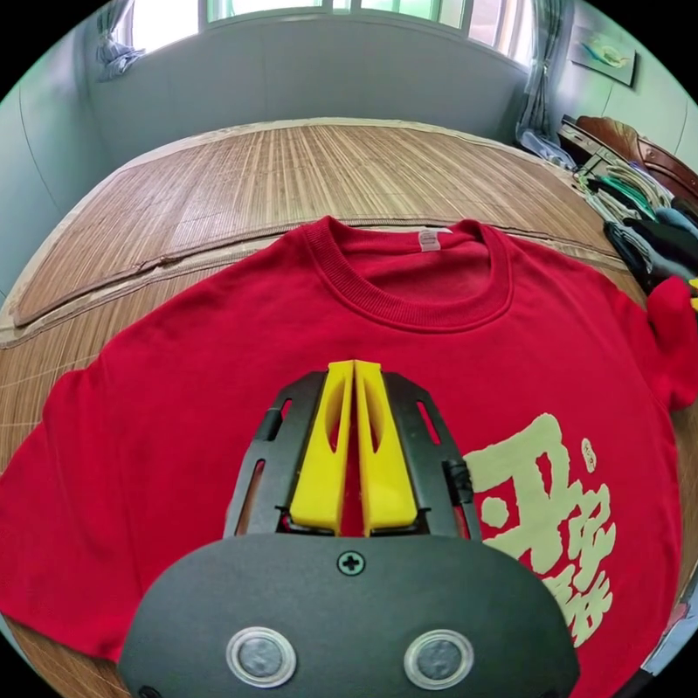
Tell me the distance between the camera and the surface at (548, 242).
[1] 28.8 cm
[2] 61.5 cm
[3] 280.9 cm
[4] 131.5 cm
[1] 28.8 cm
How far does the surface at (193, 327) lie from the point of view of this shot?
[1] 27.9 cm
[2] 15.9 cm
[2] 15.9 cm
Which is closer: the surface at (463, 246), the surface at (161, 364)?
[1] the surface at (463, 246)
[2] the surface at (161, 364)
[2] the surface at (161, 364)
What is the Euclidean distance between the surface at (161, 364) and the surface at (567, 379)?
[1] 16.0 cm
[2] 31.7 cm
[2] 31.7 cm
